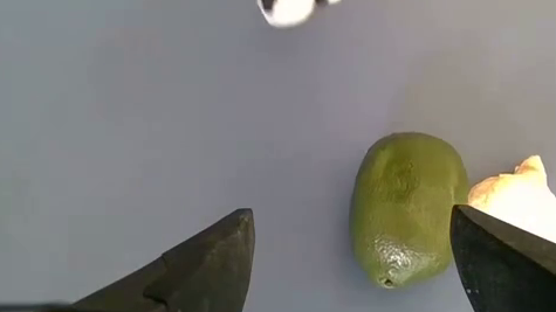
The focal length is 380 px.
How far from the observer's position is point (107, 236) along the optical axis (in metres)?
0.202

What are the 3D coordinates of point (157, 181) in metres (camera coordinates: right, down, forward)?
(-0.065, 0.014, 0.213)

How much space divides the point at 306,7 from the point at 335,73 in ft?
0.219

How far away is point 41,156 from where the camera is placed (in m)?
0.229

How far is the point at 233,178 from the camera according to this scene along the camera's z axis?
20.9 cm

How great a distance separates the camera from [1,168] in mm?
228

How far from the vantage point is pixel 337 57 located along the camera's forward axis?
23.8 cm

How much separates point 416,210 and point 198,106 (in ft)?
0.473

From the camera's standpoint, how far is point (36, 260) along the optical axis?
201mm

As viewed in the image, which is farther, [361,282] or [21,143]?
[21,143]

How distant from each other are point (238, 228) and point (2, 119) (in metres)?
0.223

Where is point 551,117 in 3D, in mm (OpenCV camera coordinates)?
(158, -22, 204)

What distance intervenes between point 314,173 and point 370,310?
7.5cm

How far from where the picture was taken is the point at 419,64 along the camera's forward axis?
22.9 cm

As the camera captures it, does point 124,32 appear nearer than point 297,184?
No

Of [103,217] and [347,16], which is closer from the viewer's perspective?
[103,217]

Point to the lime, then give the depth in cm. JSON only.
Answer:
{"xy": [406, 207], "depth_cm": 14.4}

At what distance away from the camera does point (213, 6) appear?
269 millimetres
